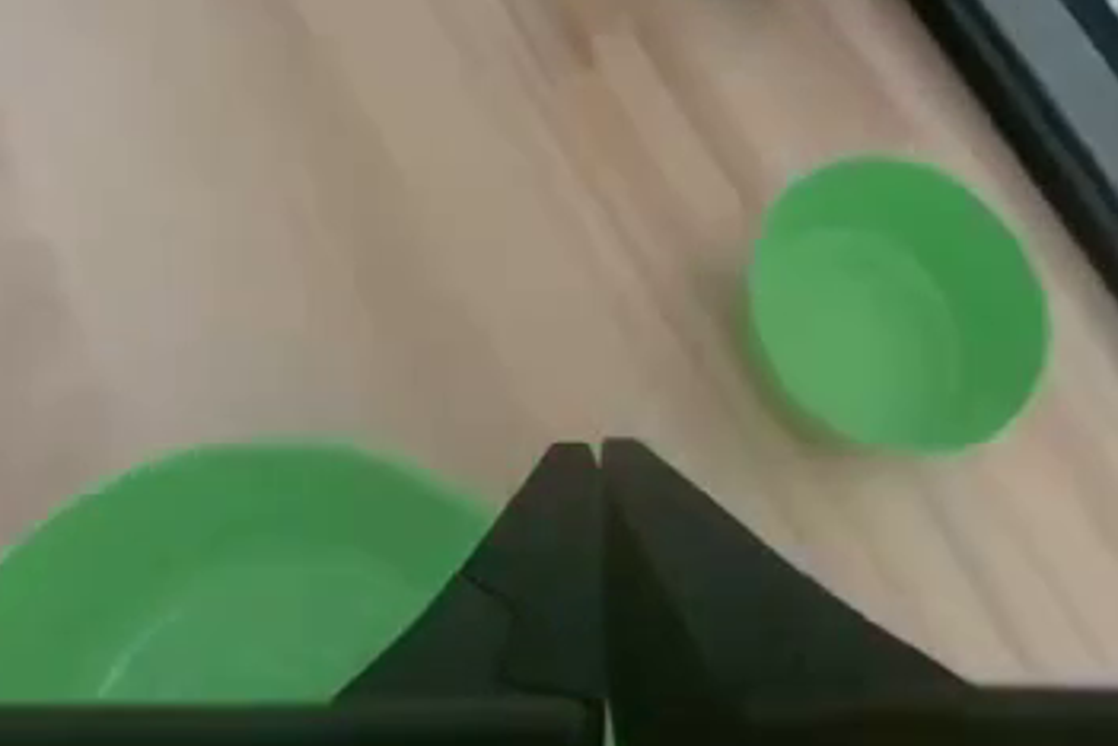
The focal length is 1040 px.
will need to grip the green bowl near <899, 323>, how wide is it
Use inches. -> 4.4 inches
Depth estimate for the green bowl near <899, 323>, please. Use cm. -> 42.2 centimeters
